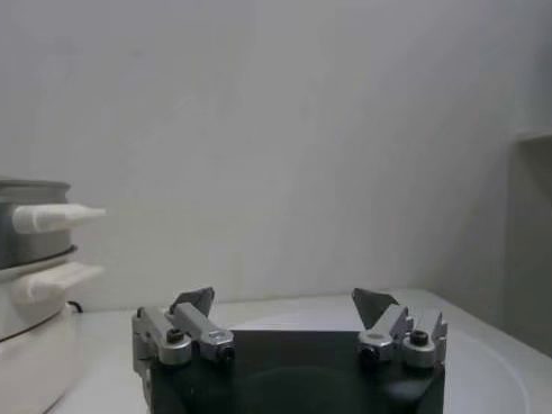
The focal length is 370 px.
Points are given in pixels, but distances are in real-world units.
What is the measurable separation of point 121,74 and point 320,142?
36.7 centimetres

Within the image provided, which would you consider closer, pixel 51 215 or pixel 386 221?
pixel 51 215

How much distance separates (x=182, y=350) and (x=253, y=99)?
0.57 m

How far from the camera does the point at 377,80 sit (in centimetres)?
66.8

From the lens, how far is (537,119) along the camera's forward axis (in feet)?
2.29

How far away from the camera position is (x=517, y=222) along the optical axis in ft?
2.30

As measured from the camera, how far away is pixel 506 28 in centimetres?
68.4

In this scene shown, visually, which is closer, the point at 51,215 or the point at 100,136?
the point at 51,215

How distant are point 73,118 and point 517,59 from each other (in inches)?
31.75

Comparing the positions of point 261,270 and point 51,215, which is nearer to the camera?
point 51,215

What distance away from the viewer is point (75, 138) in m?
0.65

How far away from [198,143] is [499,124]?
0.55 metres

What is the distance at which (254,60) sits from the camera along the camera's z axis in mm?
653

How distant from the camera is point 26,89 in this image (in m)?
0.64

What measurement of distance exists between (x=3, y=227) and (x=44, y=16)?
0.51 metres

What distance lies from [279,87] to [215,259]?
32.5cm

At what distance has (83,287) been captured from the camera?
659mm

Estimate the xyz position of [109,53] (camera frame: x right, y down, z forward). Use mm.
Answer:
(-289, -266, 639)

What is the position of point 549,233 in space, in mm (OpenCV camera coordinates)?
(513, 50, 707)

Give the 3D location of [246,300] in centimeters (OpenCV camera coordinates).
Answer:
(-5.4, 17.1, 67.4)

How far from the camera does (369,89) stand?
26.30 inches
